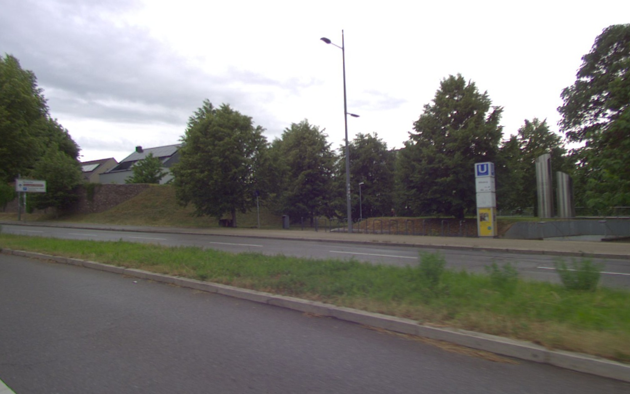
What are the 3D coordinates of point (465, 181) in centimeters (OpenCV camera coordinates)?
(824, -83, 2282)

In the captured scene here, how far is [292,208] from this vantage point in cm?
3357

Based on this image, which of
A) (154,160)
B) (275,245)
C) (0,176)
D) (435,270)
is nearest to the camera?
(435,270)

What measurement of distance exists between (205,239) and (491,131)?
1592 centimetres

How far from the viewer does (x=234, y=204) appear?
93.6 ft

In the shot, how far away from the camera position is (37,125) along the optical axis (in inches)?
707

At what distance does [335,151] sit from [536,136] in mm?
17894

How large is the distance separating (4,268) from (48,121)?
995 centimetres

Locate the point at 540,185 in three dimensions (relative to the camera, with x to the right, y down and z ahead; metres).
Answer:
(19.61, -1.03, 36.26)

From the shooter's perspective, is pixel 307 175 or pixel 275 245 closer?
pixel 275 245

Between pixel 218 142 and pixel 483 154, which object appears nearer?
pixel 483 154

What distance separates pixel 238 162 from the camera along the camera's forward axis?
2740 centimetres

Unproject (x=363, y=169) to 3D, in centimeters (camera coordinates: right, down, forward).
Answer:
(464, -257, 3959)

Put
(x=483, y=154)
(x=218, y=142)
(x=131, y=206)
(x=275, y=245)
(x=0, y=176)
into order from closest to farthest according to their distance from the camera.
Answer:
1. (x=275, y=245)
2. (x=0, y=176)
3. (x=483, y=154)
4. (x=218, y=142)
5. (x=131, y=206)

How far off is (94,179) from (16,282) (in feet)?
222

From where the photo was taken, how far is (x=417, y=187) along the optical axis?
25078mm

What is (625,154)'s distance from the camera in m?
16.2

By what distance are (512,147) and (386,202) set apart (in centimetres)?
1595

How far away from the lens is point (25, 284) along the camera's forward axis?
812 centimetres

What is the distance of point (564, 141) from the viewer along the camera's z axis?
31764 millimetres

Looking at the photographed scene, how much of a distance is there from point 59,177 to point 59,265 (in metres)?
34.0

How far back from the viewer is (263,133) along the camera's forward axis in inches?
1237
